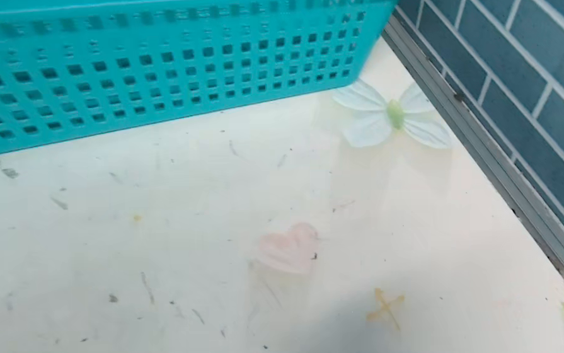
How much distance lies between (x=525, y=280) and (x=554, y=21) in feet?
0.609

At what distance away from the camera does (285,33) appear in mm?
276

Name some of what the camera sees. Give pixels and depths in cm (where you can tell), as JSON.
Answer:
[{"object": "metal rail", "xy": [559, 237]}, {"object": "teal perforated basket", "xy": [68, 94], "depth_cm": 28.0}]

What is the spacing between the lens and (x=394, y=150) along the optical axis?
1.018ft

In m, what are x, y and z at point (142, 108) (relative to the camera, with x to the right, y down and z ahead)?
(-0.081, -0.040, 0.309)

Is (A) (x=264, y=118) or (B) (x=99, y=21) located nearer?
(B) (x=99, y=21)

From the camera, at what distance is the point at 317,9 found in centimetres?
26.5

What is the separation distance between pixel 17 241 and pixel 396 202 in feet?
0.682

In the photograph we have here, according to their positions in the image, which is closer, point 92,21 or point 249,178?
point 92,21

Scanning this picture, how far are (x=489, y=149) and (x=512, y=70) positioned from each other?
0.073 metres

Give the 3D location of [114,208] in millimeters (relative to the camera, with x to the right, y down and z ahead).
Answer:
(-89, 17, 285)

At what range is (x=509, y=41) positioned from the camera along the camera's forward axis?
1.087ft

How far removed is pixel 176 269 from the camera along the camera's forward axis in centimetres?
26.1

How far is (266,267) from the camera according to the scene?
25.8 centimetres

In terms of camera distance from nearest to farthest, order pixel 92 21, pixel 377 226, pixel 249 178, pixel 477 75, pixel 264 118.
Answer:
pixel 92 21
pixel 377 226
pixel 249 178
pixel 264 118
pixel 477 75

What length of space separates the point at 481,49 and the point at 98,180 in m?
0.317

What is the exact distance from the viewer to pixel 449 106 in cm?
37.6

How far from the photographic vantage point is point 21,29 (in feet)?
0.778
